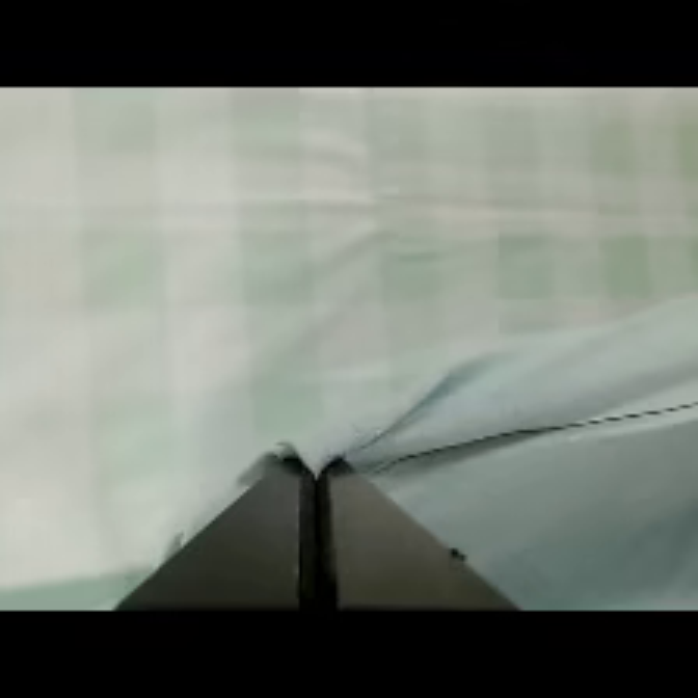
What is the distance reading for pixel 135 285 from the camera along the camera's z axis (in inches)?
14.43

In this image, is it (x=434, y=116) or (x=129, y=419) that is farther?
(x=434, y=116)

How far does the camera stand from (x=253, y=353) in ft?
1.259

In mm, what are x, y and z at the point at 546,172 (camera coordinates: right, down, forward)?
(139, -118, 469)

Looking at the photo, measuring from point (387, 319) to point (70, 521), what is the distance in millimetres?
194

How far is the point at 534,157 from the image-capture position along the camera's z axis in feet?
1.533

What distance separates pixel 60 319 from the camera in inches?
13.84

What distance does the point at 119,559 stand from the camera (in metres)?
0.347

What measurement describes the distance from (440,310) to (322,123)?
124mm

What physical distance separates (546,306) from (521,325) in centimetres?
2.3

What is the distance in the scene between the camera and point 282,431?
1.258ft

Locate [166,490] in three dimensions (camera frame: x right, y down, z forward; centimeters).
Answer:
(-7.6, 6.2, 35.9)

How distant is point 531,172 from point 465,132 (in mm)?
50

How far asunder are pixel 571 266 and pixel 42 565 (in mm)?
344

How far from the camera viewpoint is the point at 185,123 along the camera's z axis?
0.387m

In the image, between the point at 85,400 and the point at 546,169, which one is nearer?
the point at 85,400

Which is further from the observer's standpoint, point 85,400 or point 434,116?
point 434,116

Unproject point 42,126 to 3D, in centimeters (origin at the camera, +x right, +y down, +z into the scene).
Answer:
(-13.6, -11.3, 36.0)

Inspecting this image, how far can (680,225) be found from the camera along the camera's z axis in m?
0.504

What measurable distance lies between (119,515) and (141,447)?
0.033m

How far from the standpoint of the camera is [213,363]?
0.375 metres
